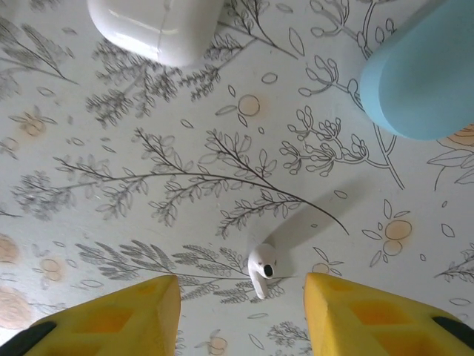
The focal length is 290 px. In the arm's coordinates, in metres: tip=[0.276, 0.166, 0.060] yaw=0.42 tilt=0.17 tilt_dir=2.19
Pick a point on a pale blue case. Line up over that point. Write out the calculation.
Pale blue case: pixel (422, 74)
Going straight down, the gripper lands at: (244, 224)
Gap right in the image ≈ 0.061 m
Gap up in the image ≈ 0.066 m
Image right, in the arm's axes = (cos(yaw), sin(yaw)) = (cos(0.42), sin(0.42)) = (0.913, 0.408)
Image up, in the arm's axes = (-sin(yaw), cos(yaw)) = (-0.408, 0.913)
Move = gap right × image right + gap up × image up = 0.061 × (0.913, 0.408) + 0.066 × (-0.408, 0.913) = (0.029, 0.085) m
Goal = tip + move = (0.276, 0.166) + (0.029, 0.085) = (0.305, 0.251) m
Distance to move = √(0.029² + 0.085²) = 0.090 m
Lined up before moving (within 0.02 m)? 0.090 ≥ 0.02, so no
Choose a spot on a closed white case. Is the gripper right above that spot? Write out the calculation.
Closed white case: pixel (156, 25)
Going straight down, the gripper lands at: (244, 224)
Gap right in the image ≈ -0.028 m
Gap up in the image ≈ 0.082 m
Image right, in the arm's axes = (cos(yaw), sin(yaw)) = (cos(0.42), sin(0.42)) = (0.913, 0.408)
Image up, in the arm's axes = (-sin(yaw), cos(yaw)) = (-0.408, 0.913)
Move = gap right × image right + gap up × image up = -0.028 × (0.913, 0.408) + 0.082 × (-0.408, 0.913) = (-0.059, 0.063) m
Goal = tip + move = (0.276, 0.166) + (-0.059, 0.063) = (0.217, 0.229) m
Distance to move = √((-0.059)² + 0.063²) = 0.086 m
Lined up (within 0.02 m)? 0.086 ≥ 0.02, so no
